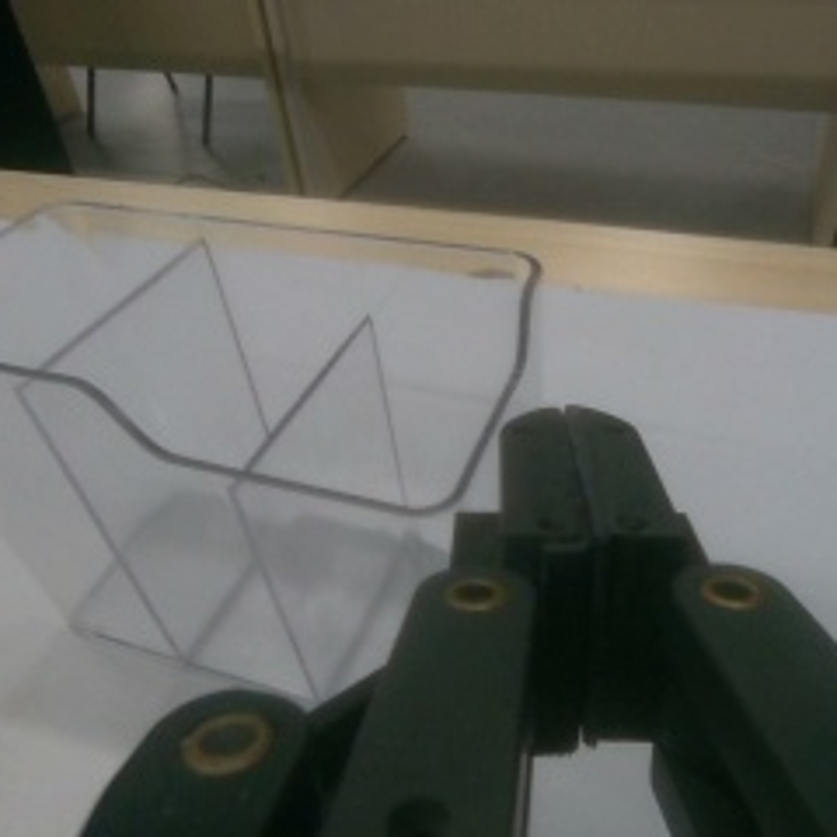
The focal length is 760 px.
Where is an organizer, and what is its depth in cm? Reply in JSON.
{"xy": [210, 392], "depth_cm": 20.8}
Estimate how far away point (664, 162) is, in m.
2.071
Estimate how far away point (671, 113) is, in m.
2.335
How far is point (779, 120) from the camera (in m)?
2.255
